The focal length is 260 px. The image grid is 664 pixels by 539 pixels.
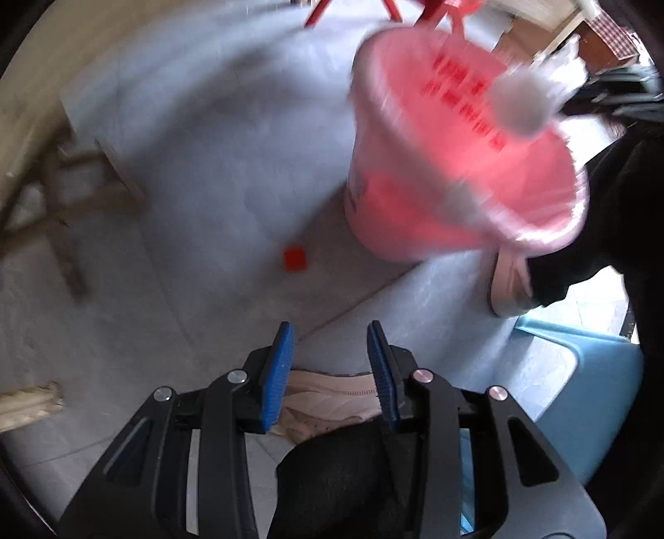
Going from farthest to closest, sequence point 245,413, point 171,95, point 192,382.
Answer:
point 171,95
point 192,382
point 245,413

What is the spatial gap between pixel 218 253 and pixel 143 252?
0.499ft

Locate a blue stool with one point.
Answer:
[581, 398]

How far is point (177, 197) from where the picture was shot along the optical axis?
37.4 centimetres

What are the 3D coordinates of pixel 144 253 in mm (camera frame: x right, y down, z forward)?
(-325, -23, 356)

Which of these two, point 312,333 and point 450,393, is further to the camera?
point 312,333

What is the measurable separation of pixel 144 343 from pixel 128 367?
7.1 cm

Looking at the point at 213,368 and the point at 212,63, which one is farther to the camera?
the point at 212,63

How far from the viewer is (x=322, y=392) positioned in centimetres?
33.5

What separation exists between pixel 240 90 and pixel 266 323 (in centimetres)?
46.7

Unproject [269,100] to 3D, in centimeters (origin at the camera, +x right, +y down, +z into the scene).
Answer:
(-12.4, -32.8, 41.7)

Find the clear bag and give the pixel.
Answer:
(523, 103)

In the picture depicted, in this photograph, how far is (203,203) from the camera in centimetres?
37.9

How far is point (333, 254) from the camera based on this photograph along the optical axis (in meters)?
0.37

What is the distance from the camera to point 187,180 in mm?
378

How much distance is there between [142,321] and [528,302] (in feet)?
2.11

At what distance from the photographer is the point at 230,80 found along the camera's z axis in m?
0.42

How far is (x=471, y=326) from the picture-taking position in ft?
1.35

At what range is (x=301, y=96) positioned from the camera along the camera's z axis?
0.42 metres

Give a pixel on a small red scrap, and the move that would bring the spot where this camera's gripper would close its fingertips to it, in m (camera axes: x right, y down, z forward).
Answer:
(296, 258), offset (-0.052, -0.047, 0.237)
